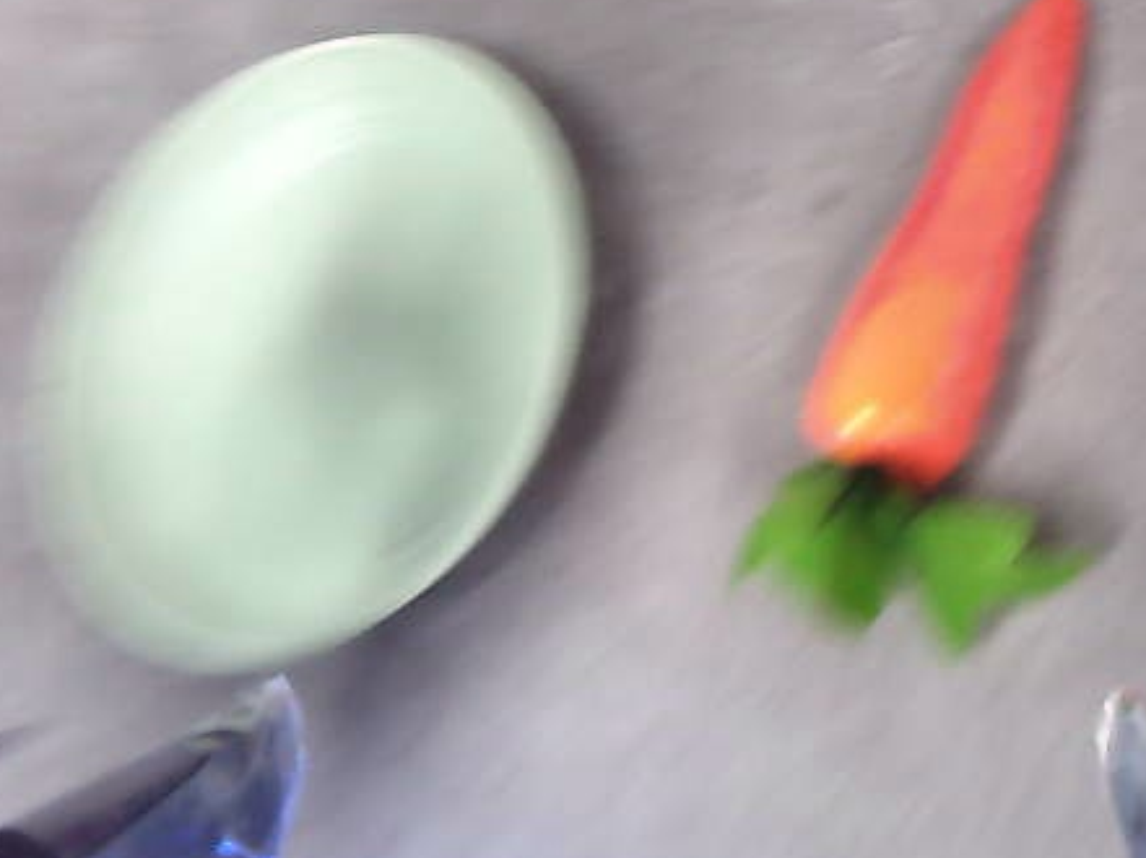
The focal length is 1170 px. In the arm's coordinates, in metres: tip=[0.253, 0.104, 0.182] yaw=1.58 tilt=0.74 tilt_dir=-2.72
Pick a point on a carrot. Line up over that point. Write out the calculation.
Carrot: pixel (949, 269)
Spot straight below the gripper: (945, 799)
Offset right in the picture ≈ 0.013 m
Offset up in the picture ≈ 0.126 m
Picture right, in the arm's axes = (cos(yaw), sin(yaw)) = (cos(1.58), sin(1.58)) = (-0.009, 1.000)
Picture up, in the arm's axes = (-sin(yaw), cos(yaw)) = (-1.000, -0.009)
Move = offset right · picture right + offset up · picture up = 0.013 · (-0.009, 1.000) + 0.126 · (-1.000, -0.009) = (-0.126, 0.012) m
New position = tip + move = (0.253, 0.104) + (-0.126, 0.012) = (0.127, 0.116) m
Distance to move = √((-0.126)² + 0.012²) = 0.127 m
Already lined up (within 0.02 m)? 0.127 ≥ 0.02, so no
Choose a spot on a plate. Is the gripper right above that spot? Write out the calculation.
Plate: pixel (302, 347)
Spot straight below the gripper: (945, 799)
Offset right in the picture ≈ -0.205 m
Offset up in the picture ≈ 0.148 m
Picture right, in the arm's axes = (cos(yaw), sin(yaw)) = (cos(1.58), sin(1.58)) = (-0.009, 1.000)
Picture up, in the arm's axes = (-sin(yaw), cos(yaw)) = (-1.000, -0.009)
Move = offset right · picture right + offset up · picture up = -0.205 · (-0.009, 1.000) + 0.148 · (-1.000, -0.009) = (-0.146, -0.206) m
New position = tip + move = (0.253, 0.104) + (-0.146, -0.206) = (0.107, -0.102) m
Distance to move = √((-0.146)² + (-0.206)²) = 0.252 m
Lined up (within 0.02 m)? 0.252 ≥ 0.02, so no
